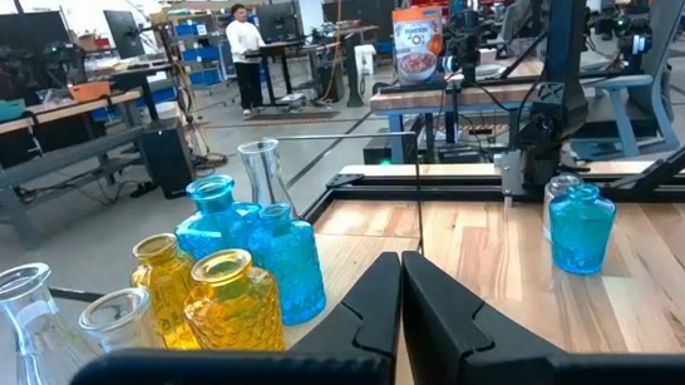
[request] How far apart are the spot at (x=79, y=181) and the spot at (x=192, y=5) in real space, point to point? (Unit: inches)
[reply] approx. 96.7 inches
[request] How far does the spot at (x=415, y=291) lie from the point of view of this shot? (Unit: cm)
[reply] approx. 8.2 centimeters
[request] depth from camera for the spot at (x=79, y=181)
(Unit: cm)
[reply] approx. 358.6 centimeters
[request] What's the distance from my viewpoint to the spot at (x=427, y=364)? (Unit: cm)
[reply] approx. 7.6 centimeters
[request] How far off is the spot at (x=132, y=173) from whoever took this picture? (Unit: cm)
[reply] approx. 405.5 centimeters
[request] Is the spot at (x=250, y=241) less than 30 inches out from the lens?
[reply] yes
